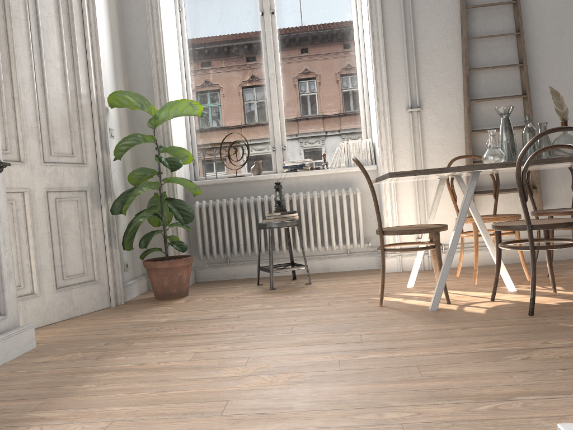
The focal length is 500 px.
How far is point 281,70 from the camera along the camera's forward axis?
479 cm

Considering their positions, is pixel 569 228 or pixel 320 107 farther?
pixel 320 107

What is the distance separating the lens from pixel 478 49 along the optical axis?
13.6 feet

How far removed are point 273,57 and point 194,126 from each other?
3.32 ft

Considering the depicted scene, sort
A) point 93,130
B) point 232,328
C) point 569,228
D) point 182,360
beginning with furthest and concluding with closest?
point 93,130 → point 569,228 → point 232,328 → point 182,360

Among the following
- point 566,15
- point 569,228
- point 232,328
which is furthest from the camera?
point 566,15

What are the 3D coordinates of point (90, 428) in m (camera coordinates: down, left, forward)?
(0.67, 0.63, 1.59)

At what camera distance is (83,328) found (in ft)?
10.0

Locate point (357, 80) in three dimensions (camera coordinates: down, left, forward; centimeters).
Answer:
(-132, -68, 474)

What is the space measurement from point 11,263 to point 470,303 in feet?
8.34

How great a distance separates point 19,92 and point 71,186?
691mm

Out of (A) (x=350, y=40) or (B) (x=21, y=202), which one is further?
(A) (x=350, y=40)

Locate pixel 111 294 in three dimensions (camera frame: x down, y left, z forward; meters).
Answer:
(0.57, 1.32, 3.73)

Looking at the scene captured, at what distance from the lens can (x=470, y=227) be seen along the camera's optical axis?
13.8 ft

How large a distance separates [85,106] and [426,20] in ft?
9.31

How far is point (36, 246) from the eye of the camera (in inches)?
127

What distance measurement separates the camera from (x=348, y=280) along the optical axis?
4.04 m

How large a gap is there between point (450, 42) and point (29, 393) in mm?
3906

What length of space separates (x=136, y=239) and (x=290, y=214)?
54.4 inches

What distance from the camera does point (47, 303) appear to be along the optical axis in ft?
10.7

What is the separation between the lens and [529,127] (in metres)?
3.07

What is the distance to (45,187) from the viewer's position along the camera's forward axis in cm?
331
